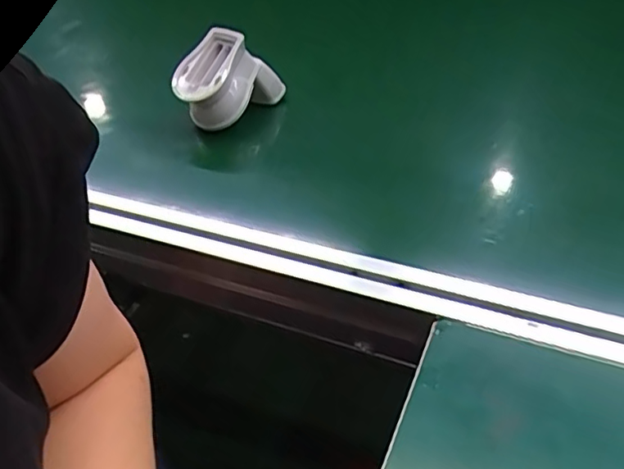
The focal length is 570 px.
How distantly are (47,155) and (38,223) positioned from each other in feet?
0.106

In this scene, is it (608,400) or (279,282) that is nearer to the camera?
(608,400)

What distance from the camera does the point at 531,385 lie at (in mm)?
384

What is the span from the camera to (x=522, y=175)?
2.049ft

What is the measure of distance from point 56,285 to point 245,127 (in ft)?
1.229

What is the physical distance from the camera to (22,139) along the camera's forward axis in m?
0.249

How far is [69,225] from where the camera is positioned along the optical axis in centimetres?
27.6

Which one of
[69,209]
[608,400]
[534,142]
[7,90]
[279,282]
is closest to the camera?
[7,90]

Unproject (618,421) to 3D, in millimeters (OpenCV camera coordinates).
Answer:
(196, 120, 365)

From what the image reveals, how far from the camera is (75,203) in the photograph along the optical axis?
280 millimetres

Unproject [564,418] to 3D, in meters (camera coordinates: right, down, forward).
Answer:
(0.170, 0.124, 0.385)

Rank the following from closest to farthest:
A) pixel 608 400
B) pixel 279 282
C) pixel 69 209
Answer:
pixel 69 209, pixel 608 400, pixel 279 282

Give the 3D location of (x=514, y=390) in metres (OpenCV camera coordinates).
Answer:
(0.139, 0.107, 0.392)

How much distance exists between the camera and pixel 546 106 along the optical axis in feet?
1.383

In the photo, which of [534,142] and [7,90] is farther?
[534,142]

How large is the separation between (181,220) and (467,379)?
257mm

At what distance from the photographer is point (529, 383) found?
0.383 metres

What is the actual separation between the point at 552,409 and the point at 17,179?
0.351 metres

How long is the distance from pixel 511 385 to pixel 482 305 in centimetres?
5.9

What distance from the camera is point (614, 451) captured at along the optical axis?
0.376 metres

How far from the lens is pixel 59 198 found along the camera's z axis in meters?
0.266

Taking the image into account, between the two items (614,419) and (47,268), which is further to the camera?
(614,419)

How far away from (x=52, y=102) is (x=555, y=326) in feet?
1.082
